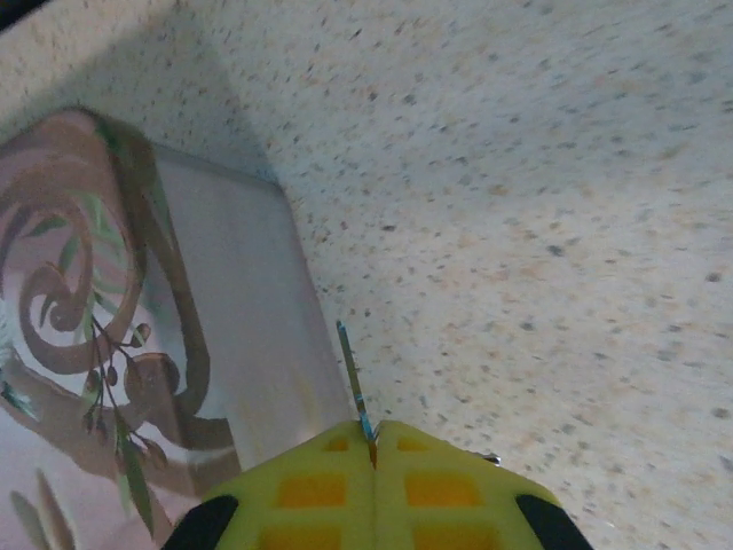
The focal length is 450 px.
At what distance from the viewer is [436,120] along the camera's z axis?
15.8cm

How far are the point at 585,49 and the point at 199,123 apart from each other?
0.497ft

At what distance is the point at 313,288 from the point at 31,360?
0.093 metres

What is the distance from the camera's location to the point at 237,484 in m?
0.067

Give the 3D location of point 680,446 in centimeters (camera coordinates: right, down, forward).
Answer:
(9.5, 5.1, 13.5)

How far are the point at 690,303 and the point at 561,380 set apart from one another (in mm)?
44

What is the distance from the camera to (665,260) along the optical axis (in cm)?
13.5

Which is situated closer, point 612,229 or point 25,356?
point 25,356

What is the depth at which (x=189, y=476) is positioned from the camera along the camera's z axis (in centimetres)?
9.2

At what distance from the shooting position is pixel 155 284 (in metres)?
0.097

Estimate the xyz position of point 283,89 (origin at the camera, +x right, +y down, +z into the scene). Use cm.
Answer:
(-3.4, -7.6, 17.9)

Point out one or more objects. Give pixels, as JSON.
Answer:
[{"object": "key", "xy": [351, 369]}]

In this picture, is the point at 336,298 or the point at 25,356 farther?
the point at 336,298

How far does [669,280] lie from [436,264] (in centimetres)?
7.2

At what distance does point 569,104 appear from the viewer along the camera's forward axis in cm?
14.4

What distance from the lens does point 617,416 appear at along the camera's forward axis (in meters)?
0.140

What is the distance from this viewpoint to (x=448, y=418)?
0.159 m

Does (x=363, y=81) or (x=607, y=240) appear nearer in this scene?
(x=607, y=240)
